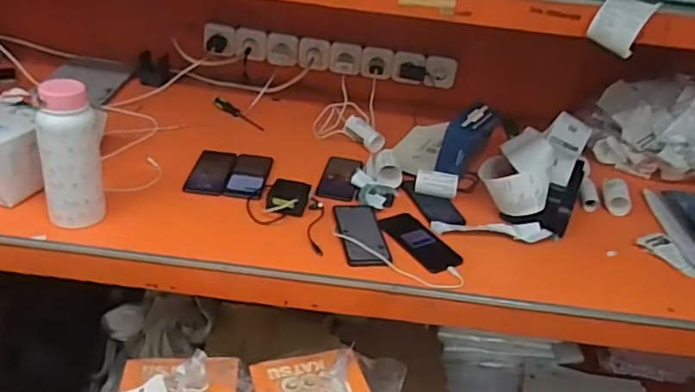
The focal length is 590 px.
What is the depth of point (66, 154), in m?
0.921
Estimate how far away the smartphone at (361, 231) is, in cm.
105.3
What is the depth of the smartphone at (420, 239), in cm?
105.6
